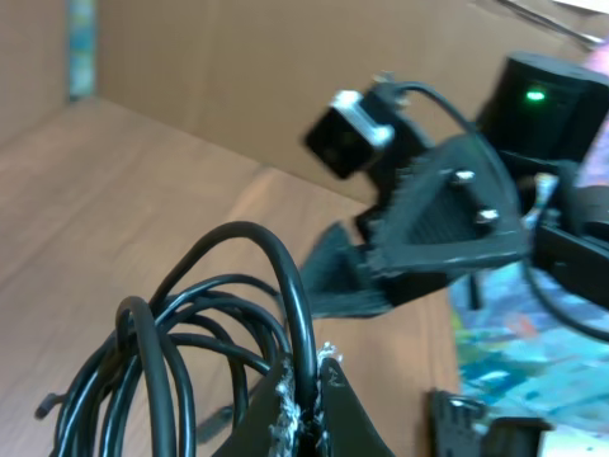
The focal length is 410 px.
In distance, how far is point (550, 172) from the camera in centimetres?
25.2

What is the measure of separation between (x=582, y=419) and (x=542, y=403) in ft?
0.502

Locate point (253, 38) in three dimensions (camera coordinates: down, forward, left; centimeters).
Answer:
(-33.0, 71.8, 8.9)

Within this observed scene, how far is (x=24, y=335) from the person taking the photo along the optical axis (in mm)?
466

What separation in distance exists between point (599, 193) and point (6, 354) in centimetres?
56.2

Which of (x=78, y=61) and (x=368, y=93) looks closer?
(x=368, y=93)

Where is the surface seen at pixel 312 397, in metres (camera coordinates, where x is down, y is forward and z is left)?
(0.034, 0.083, -0.002)

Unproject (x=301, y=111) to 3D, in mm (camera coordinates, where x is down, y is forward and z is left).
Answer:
(-223, 785, 6)

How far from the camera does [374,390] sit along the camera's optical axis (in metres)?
0.566

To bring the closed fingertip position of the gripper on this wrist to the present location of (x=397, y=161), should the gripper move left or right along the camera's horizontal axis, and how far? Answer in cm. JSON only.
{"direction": "right", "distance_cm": 5.4}

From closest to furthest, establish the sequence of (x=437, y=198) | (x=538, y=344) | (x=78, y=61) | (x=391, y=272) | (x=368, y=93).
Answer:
(x=391, y=272), (x=437, y=198), (x=368, y=93), (x=78, y=61), (x=538, y=344)

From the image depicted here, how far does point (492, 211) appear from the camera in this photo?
0.603 feet

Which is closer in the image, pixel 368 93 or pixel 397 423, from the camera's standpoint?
pixel 368 93

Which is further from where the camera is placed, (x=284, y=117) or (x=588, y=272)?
(x=284, y=117)

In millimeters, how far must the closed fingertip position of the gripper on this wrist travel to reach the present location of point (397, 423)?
513

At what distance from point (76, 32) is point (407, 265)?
2.693ft

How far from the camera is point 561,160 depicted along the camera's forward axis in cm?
24.7

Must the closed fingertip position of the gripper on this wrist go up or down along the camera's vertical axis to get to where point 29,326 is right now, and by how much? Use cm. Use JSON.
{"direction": "down", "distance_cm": 7.8}

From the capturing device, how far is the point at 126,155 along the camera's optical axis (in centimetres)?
74.4

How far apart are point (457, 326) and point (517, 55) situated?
3.104 feet

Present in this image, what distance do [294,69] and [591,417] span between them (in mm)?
1335

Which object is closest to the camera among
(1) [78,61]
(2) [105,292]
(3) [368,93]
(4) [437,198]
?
(4) [437,198]

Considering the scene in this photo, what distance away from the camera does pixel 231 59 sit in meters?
0.747

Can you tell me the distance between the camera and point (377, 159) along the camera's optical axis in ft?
0.815

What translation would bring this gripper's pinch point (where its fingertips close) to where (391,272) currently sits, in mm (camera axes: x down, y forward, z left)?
(-17, 65, -33)

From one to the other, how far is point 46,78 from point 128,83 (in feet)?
0.479

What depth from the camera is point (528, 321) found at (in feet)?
3.338
